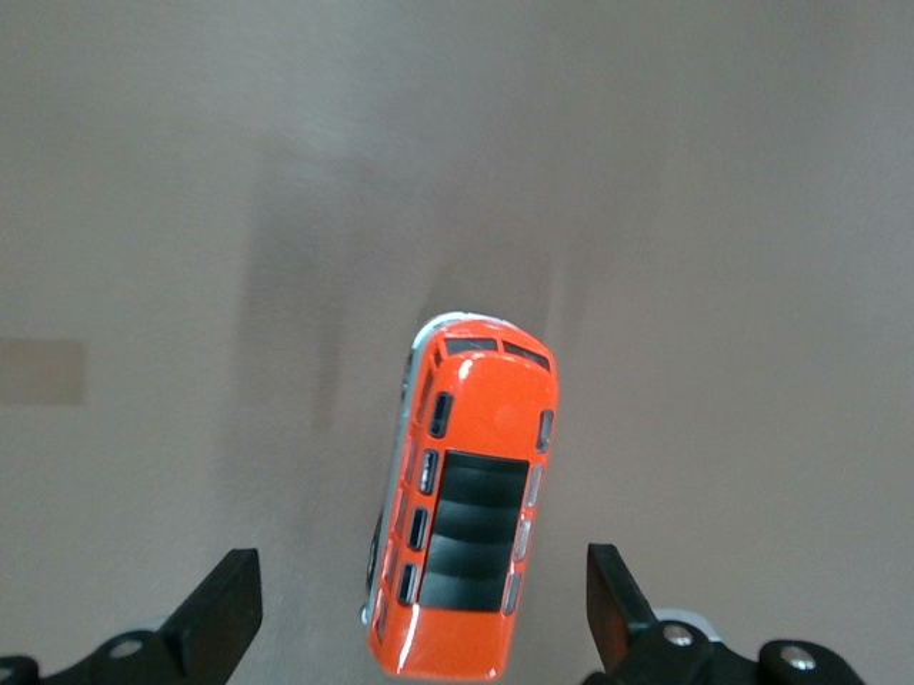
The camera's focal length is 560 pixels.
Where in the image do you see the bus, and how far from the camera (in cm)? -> 466,507, 17 cm
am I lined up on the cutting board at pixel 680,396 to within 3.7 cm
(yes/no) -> cutting board not found
